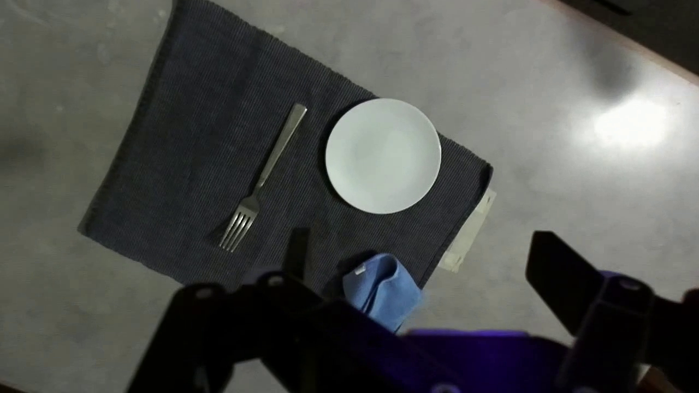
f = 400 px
Operator: What's the distance from my viewpoint to pixel (545, 237)?
(a) 686 mm (b) 70 mm (c) 149 mm (d) 320 mm
Robot: c
Operator: For this image, determine the depth of pixel (282, 244).
(a) 516 mm (b) 1550 mm (c) 895 mm (d) 298 mm
Robot: a
Operator: So is pixel (539, 131) further from the camera than 250 mm, would you say?
(a) No (b) Yes
Robot: b
Operator: What depth does the camera see pixel (88, 352) at?
(a) 552 mm (b) 354 mm
Robot: a
Operator: How far from pixel (50, 340) is pixel (88, 352)?
(a) 52 mm (b) 103 mm
Robot: a
Operator: Depth reading at pixel (497, 202)?
(a) 261 mm (b) 1038 mm (c) 520 mm
Robot: c
